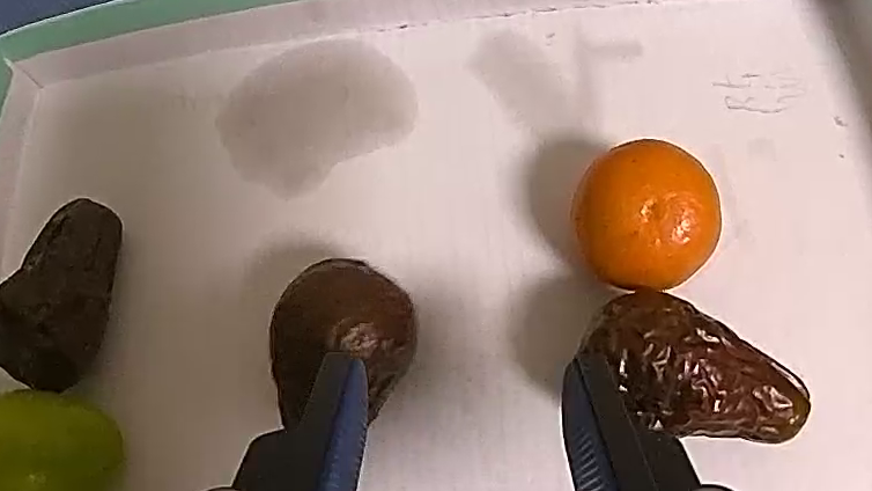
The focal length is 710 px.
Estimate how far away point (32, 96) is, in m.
0.22
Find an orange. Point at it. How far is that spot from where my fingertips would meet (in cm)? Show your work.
Where the fingertips would meet: pixel (464, 385), depth ≈ 12.9 cm
Orange: pixel (644, 213), depth ≈ 15.2 cm
Ahead = object depth - fingertip depth = 15.2 - 12.9 = 2.3 cm
Right of the fingertips ≈ 4.0 cm
Down from the fingertips ≈ -3.1 cm
Total distance = √(ahead² + right² + down²) = √(2.3² + 4.0² + (-3.1)²) = 5.6 cm
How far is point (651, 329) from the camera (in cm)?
14.1
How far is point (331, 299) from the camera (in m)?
0.15
